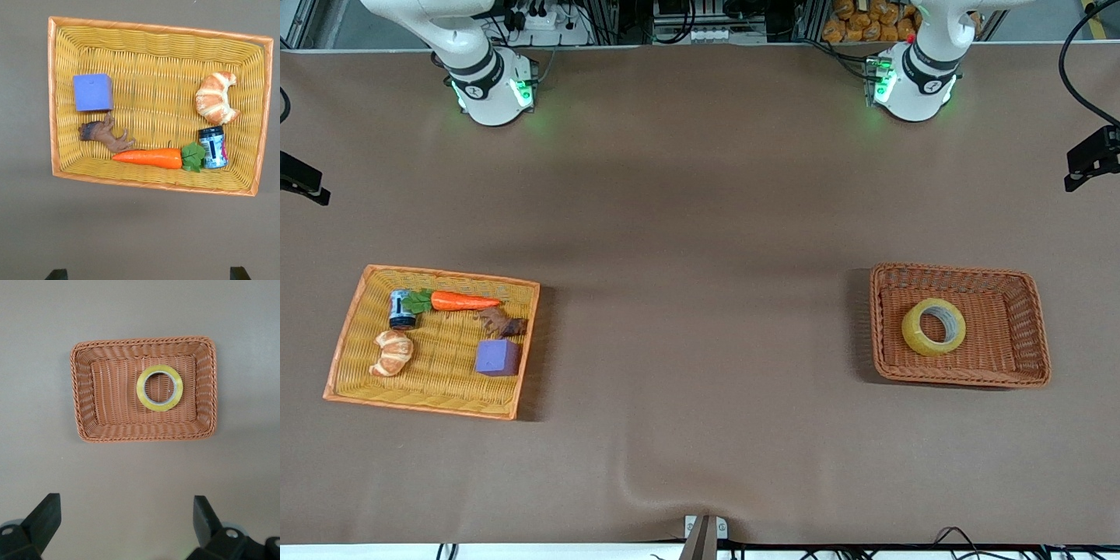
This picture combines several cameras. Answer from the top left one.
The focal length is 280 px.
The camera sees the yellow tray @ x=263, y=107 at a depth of 0.500 meters.
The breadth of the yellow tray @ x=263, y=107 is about 0.399 meters.
